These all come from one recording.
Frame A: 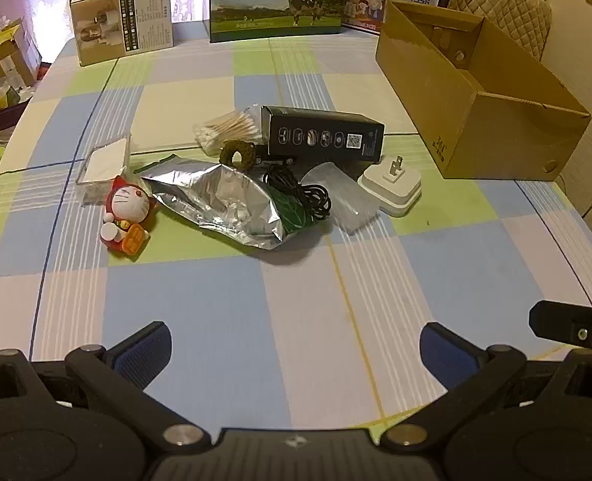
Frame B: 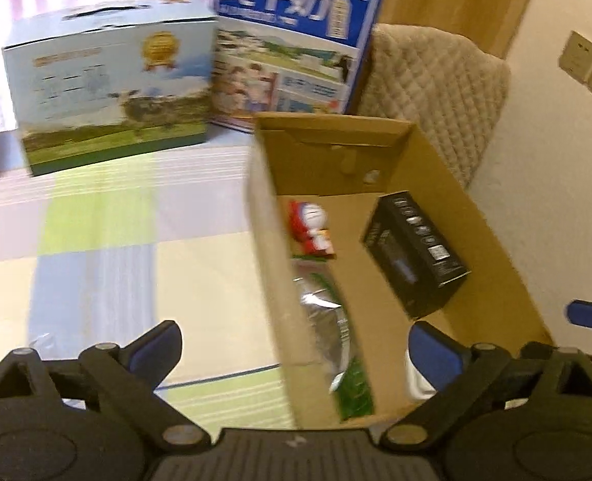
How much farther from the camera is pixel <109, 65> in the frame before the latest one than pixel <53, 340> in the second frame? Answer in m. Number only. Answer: 0.260
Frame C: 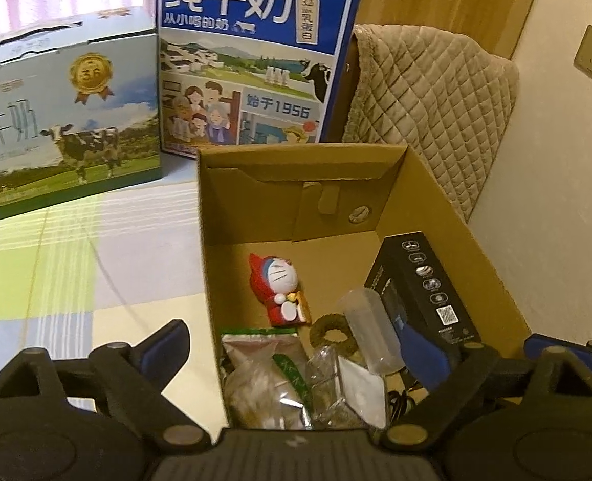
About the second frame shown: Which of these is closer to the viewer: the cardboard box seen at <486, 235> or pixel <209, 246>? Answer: cardboard box seen at <486, 235>
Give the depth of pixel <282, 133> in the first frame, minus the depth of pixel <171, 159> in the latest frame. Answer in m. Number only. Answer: -0.114
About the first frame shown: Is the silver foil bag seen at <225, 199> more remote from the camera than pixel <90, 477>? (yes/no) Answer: Yes
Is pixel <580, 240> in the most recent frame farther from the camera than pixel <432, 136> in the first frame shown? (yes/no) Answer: Yes
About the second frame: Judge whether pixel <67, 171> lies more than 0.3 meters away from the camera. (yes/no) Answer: Yes
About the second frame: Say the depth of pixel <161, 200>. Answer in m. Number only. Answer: 0.471
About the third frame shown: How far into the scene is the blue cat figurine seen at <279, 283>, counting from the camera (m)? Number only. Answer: 0.345
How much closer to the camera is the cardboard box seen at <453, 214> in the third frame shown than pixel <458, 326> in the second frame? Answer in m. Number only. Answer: 0.095
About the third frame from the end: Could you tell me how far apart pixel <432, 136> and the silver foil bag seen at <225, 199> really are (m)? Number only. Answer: 0.295
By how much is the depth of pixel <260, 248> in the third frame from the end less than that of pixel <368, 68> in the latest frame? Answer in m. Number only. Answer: 0.150
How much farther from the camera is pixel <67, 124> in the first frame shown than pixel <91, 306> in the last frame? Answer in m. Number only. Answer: 0.134
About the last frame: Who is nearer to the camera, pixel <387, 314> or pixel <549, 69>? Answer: pixel <387, 314>
